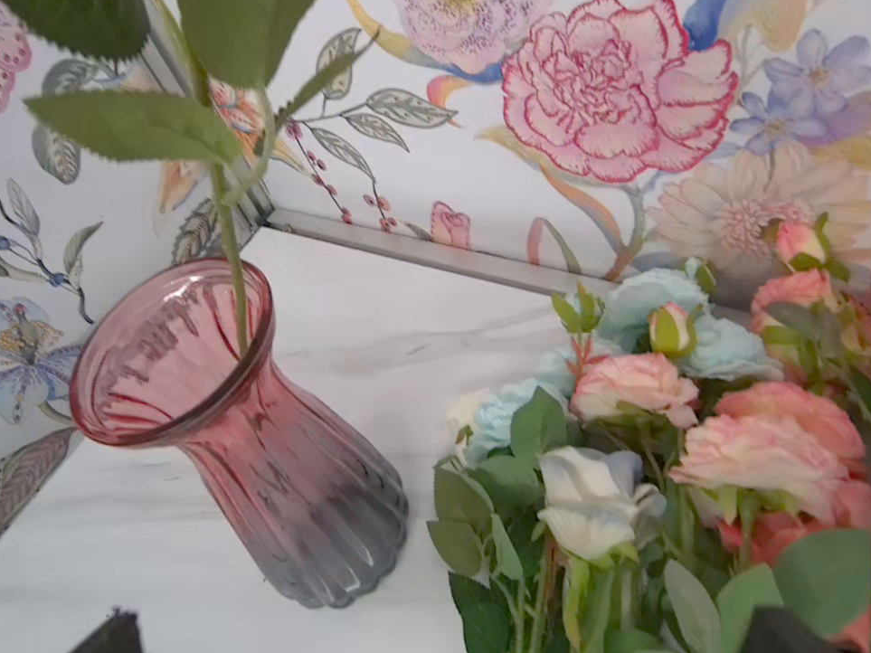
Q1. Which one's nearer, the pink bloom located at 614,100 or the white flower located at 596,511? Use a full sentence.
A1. Comparing the pink bloom located at 614,100 and the white flower located at 596,511, the smaller distance from the camera belongs to the white flower.

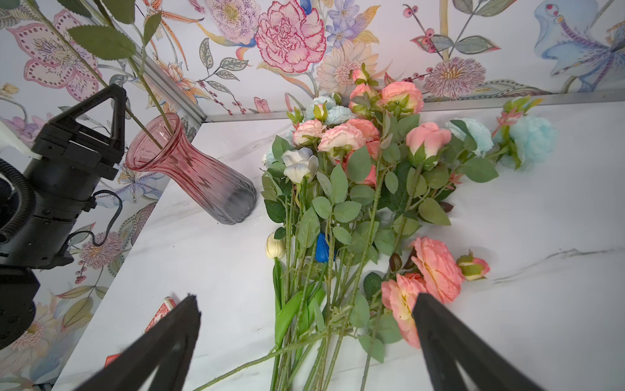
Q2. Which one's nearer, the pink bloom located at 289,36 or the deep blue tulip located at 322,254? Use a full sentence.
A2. Comparing the pink bloom located at 289,36 and the deep blue tulip located at 322,254, the smaller distance from the camera belongs to the deep blue tulip.

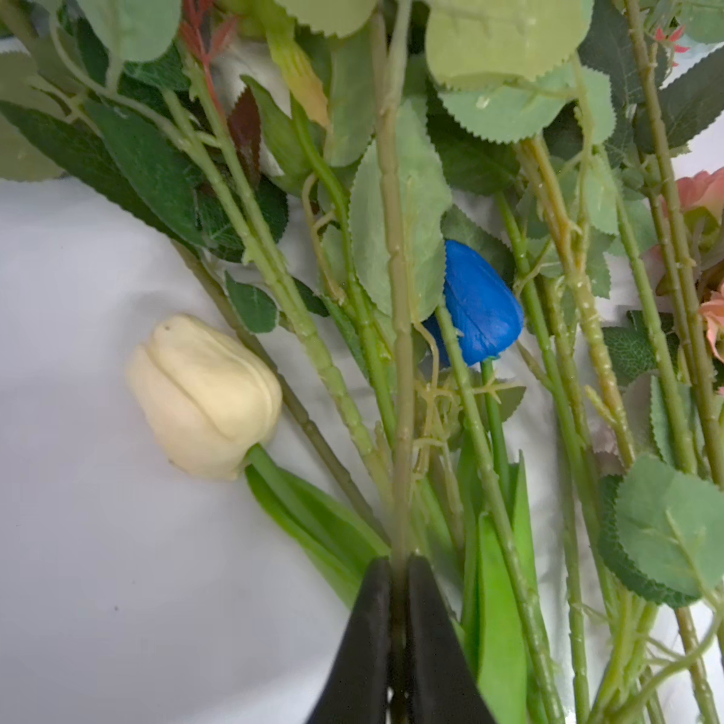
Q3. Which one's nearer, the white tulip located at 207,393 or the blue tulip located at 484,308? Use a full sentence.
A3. Comparing the white tulip located at 207,393 and the blue tulip located at 484,308, the smaller distance from the camera belongs to the white tulip.

